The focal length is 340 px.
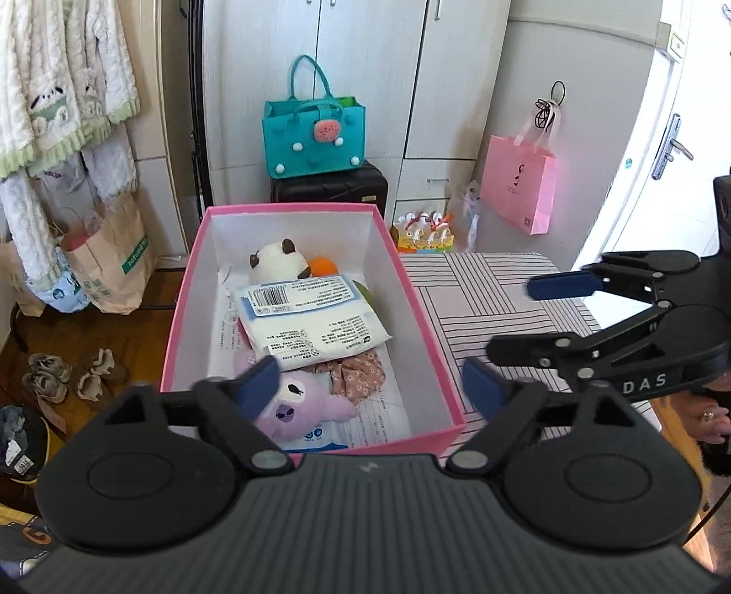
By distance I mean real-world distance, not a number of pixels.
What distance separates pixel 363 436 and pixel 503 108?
1.273 m

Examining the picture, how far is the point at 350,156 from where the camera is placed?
0.968 m

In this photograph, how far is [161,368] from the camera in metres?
0.994

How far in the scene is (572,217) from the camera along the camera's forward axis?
87.7 cm

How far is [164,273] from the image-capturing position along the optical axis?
4.253 ft

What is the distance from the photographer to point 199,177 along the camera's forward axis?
1.050 metres

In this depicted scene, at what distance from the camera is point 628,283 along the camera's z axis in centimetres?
16.6

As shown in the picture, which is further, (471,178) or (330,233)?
(471,178)

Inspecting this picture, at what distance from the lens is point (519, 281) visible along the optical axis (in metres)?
0.512

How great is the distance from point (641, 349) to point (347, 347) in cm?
25.2

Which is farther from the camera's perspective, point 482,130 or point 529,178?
point 482,130

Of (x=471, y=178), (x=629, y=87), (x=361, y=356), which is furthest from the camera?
(x=471, y=178)

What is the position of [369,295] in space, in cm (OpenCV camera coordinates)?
(0.2, 1.6, 39.8)

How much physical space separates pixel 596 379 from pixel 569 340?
0.028 m

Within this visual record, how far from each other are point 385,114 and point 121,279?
3.421 feet

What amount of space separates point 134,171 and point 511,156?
1.314 metres

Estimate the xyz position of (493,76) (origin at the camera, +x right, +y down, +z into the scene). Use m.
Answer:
(0.482, -0.786, 1.077)

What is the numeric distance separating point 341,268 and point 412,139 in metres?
0.908

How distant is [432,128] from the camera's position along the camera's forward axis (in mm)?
1168

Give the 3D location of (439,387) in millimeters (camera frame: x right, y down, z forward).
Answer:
(53, 79, 243)

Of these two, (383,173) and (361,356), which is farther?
(383,173)

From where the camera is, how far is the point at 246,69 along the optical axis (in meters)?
0.833

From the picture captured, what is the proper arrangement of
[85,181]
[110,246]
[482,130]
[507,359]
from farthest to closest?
[482,130] → [85,181] → [110,246] → [507,359]
